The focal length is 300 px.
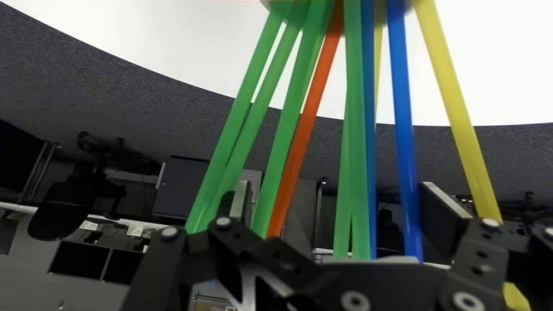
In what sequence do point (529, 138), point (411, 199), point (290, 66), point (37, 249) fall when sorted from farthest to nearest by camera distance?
point (37, 249)
point (529, 138)
point (290, 66)
point (411, 199)

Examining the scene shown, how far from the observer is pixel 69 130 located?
282.5cm

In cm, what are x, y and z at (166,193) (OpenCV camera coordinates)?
(-106.6, 38.9, 297.7)

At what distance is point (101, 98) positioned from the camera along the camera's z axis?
83.46 inches

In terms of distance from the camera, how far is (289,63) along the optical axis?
352mm

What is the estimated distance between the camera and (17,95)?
2.264 metres

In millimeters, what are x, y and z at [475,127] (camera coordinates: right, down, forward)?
(1252, -171, 1818)

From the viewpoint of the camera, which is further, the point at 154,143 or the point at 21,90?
the point at 154,143

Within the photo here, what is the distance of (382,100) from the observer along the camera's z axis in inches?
15.64

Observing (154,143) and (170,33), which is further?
(154,143)

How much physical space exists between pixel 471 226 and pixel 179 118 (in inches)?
90.64

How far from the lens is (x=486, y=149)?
6.746 feet

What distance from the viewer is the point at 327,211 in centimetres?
347.7

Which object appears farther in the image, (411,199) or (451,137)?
(451,137)

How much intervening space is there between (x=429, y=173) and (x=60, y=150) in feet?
12.871

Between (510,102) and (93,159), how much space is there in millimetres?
3863

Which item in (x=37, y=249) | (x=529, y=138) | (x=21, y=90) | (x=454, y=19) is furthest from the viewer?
(x=37, y=249)

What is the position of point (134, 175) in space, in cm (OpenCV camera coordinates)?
(-180.3, 26.8, 386.8)

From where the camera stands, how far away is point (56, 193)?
2579 millimetres

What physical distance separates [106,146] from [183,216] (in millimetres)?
1147

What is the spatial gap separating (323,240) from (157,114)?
7.278ft

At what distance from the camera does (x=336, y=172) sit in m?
2.916

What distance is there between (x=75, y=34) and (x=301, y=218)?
3.055 m
